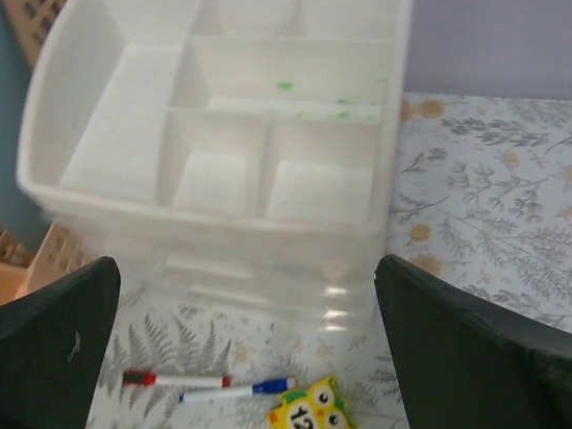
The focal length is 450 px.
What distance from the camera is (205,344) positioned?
447mm

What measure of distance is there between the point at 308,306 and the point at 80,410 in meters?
0.28

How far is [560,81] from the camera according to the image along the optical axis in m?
0.52

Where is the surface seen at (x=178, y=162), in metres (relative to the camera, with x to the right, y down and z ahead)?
(-0.070, -0.033, 0.289)

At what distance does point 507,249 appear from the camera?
1.503ft

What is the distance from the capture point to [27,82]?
384mm

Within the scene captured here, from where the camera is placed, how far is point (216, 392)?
41.9 cm

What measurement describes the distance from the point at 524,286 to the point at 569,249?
0.196 ft

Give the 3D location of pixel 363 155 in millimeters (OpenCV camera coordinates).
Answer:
(43, -34, 262)

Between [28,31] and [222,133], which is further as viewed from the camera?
[28,31]

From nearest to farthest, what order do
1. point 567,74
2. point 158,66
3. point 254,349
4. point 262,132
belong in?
point 262,132
point 158,66
point 254,349
point 567,74

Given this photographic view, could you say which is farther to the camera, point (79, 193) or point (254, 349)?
point (254, 349)

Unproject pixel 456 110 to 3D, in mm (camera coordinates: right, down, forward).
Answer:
(199, -122, 543)

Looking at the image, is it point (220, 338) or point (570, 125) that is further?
point (570, 125)

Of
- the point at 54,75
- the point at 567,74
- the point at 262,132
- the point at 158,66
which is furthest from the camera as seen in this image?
the point at 567,74

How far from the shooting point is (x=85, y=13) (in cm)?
30.9

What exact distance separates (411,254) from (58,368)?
409mm

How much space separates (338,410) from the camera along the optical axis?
0.39 meters

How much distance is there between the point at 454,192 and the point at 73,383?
0.46m

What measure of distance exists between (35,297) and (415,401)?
0.320ft

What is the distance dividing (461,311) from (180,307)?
40.8 centimetres

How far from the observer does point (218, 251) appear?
0.29m

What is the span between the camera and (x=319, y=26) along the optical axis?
0.31 meters
